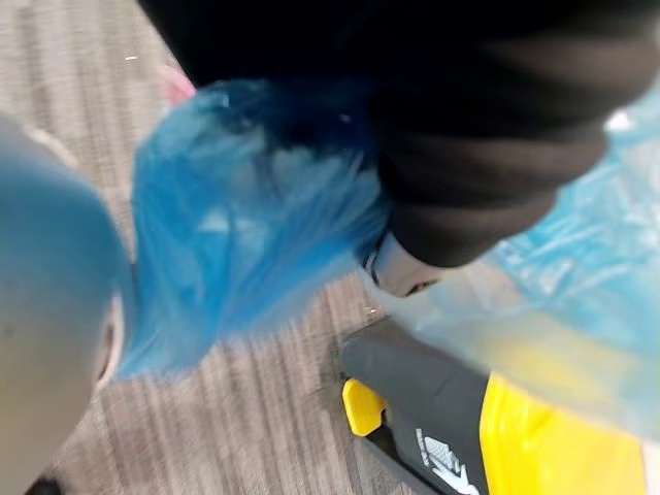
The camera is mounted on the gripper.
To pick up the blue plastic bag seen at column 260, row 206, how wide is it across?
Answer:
6.6 cm
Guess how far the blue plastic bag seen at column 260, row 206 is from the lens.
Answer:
7.8 cm
